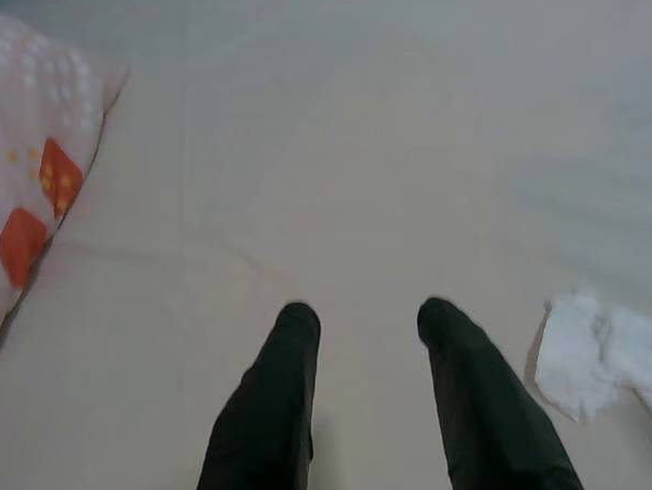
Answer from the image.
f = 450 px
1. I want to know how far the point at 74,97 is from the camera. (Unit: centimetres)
Maybe 45.8 cm.
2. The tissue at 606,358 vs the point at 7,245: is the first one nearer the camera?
Yes
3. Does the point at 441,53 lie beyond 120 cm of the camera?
No
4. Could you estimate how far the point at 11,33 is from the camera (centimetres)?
I'd say 43.1 cm.
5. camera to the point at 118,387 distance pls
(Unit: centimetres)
Maybe 28.6 cm.
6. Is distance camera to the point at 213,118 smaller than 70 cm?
Yes
